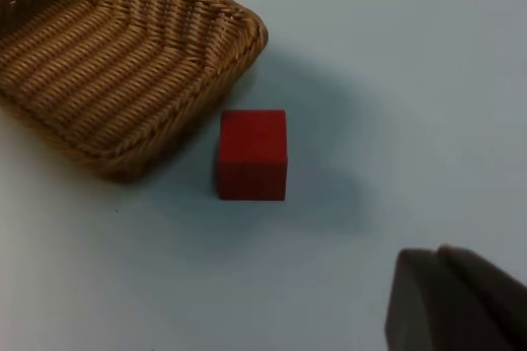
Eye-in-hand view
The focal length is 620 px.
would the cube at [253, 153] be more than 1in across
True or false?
True

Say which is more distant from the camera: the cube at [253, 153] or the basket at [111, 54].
The basket

